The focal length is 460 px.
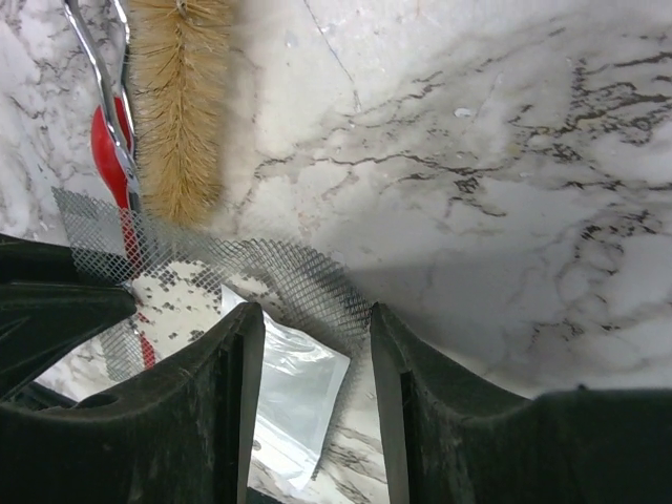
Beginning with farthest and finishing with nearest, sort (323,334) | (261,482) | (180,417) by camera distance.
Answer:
(261,482)
(323,334)
(180,417)

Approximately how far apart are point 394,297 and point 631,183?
72mm

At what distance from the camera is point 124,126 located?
0.562ft

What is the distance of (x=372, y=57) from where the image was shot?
4.48 inches

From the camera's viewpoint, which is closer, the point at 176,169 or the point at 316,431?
the point at 176,169

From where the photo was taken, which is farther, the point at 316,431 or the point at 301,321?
the point at 316,431

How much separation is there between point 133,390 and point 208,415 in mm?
14

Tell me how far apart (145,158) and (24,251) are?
6.5cm

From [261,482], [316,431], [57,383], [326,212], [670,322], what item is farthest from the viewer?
[57,383]

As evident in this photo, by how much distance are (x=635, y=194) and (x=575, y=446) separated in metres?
0.084

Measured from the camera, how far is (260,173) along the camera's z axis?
0.502ft

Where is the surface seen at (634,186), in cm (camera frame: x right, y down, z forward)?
(6.3, -1.4, 9.5)

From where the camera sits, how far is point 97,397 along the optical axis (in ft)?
0.239

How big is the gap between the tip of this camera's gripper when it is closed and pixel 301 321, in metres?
0.028

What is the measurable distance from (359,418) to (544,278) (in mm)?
102

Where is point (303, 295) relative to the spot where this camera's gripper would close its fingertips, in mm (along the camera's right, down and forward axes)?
(-5, -4, 20)

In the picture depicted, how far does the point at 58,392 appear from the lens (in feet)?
1.429

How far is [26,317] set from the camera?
16.8cm

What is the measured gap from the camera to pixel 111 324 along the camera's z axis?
0.192 meters

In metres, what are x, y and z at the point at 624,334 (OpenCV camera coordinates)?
(0.070, 0.020, 0.110)

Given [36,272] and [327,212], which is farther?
[36,272]

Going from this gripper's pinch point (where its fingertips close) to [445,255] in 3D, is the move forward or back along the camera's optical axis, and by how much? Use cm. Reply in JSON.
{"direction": "back", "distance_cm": 2.1}

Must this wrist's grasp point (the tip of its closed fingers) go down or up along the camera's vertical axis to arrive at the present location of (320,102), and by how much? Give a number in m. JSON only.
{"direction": "up", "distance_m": 0.062}

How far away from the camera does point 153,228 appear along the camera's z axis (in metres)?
0.189

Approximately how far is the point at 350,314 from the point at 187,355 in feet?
0.239

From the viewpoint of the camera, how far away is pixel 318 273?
15.9 centimetres

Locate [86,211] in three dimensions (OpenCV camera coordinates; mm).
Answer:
(-124, -20, 224)
